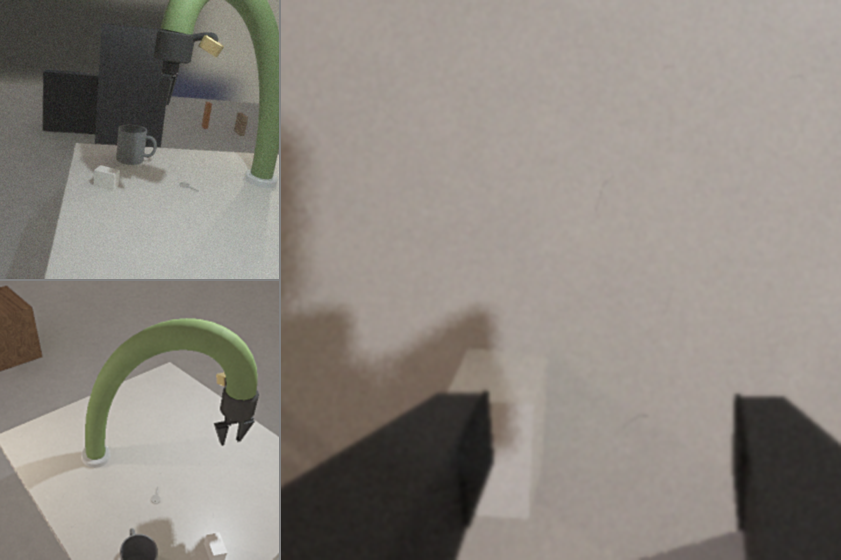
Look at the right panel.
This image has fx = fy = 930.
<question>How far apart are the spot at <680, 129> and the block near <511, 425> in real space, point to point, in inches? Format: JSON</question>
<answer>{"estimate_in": 5.2}</answer>
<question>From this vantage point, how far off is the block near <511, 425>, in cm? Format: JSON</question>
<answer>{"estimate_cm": 36.7}</answer>
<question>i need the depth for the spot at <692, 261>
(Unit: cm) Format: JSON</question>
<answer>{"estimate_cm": 37.9}</answer>
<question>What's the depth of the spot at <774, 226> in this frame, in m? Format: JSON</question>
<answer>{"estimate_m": 0.370}</answer>
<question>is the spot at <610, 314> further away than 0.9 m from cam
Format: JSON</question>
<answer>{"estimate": false}</answer>
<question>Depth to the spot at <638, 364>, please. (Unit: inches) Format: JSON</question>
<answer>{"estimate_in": 15.7}</answer>
